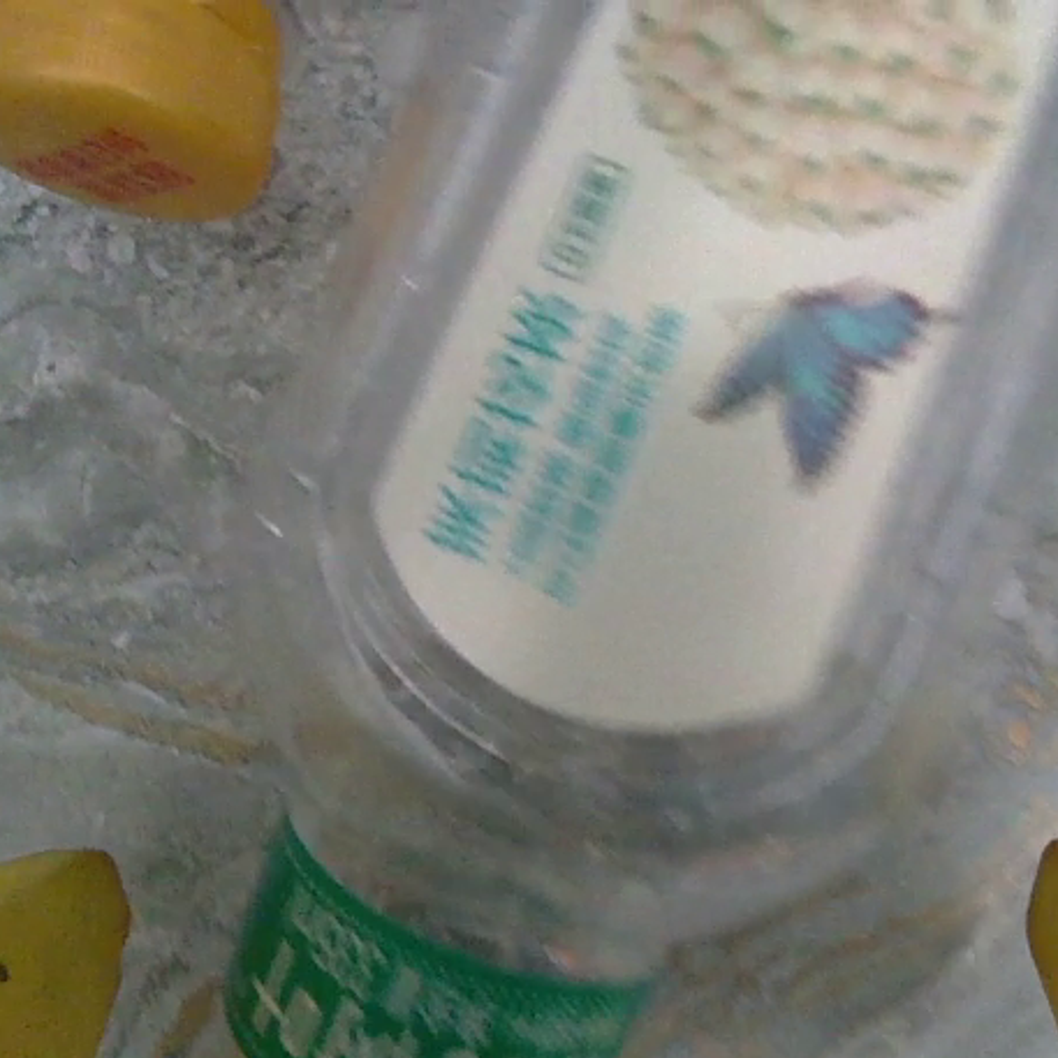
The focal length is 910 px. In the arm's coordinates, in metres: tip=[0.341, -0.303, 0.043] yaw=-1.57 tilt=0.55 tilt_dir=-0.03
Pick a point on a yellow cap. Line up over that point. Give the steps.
Yellow cap: pixel (128, 105)
Spot straight below the gripper: (572, 898)
Gap right in the image ~ -0.038 m
Gap up in the image ~ 0.072 m
Image right, in the arm's axes = (cos(yaw), sin(yaw)) = (cos(-1.57), sin(-1.57)) = (0.001, -1.000)
Image up, in the arm's axes = (-sin(yaw), cos(yaw)) = (1.000, 0.001)
Move = gap right * image right + gap up * image up = -0.038 * (0.001, -1.000) + 0.072 * (1.000, 0.001) = (0.072, 0.038) m
New position = tip + move = (0.341, -0.303) + (0.072, 0.038) = (0.413, -0.265) m
Distance to move = sqrt(0.072**2 + 0.038**2) = 0.081 m
Lined up before the move (within 0.02 m)? 0.081 >= 0.02, so no
